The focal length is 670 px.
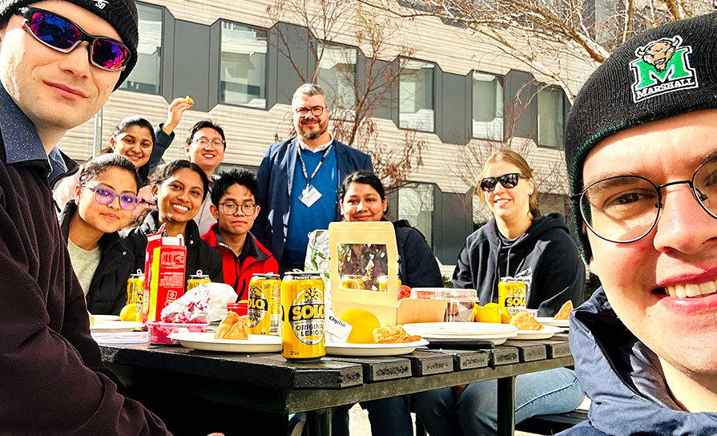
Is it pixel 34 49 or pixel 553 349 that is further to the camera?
pixel 553 349

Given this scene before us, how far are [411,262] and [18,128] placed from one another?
344 centimetres

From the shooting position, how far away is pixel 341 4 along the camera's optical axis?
14.0 m

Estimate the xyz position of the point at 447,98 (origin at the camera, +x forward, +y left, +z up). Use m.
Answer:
(17.97, -2.39, 3.21)

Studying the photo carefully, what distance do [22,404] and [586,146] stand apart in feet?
4.83

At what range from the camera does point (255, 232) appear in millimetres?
6068

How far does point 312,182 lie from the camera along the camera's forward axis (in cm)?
599

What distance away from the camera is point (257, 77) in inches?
602

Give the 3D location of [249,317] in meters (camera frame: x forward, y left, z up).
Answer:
(2.90, 0.46, -0.43)

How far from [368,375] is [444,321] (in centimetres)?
133

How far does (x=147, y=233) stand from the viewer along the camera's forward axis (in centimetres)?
519

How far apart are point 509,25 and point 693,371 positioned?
8264 mm

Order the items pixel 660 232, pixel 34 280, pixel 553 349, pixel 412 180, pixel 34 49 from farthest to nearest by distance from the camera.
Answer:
pixel 412 180 → pixel 553 349 → pixel 34 49 → pixel 34 280 → pixel 660 232

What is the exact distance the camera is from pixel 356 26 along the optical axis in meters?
14.0

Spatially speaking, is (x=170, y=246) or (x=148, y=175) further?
(x=148, y=175)

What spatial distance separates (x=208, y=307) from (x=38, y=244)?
101cm

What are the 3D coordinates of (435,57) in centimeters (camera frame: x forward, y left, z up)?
(1768, -204, 425)

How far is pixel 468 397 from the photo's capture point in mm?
3483

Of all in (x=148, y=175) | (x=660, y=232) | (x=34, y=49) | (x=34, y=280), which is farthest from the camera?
(x=148, y=175)

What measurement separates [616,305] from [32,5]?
2.01 m

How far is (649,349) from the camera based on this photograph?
1.34 meters

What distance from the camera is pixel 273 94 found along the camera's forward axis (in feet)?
50.4

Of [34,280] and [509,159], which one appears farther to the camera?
[509,159]
